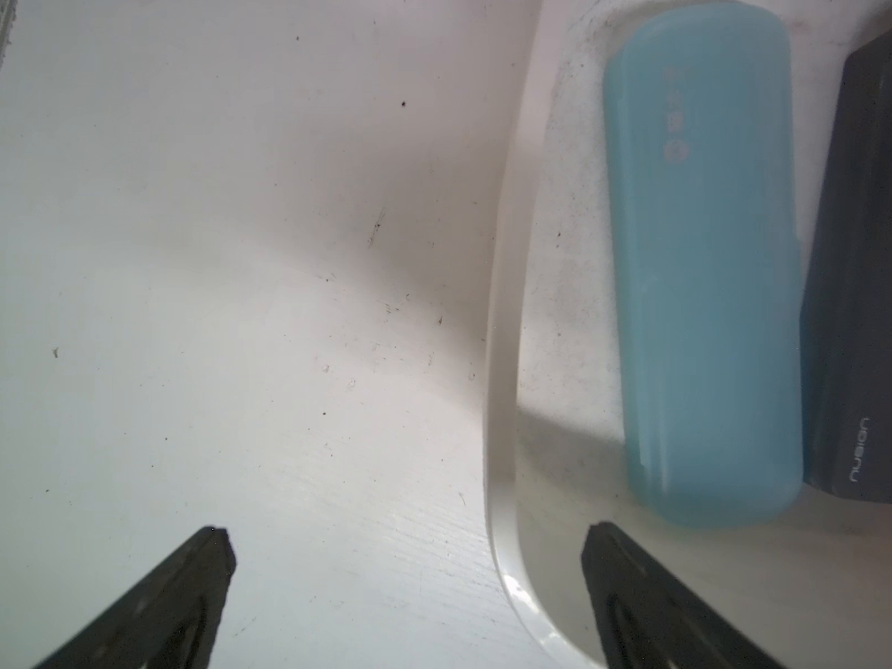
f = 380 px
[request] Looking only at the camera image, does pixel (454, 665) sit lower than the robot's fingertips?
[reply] yes
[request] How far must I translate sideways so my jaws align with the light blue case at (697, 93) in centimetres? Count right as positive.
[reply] 12.5
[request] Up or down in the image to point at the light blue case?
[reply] up
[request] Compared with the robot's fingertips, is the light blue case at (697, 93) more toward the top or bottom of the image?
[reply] top
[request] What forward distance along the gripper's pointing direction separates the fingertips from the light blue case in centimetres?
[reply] 12.8
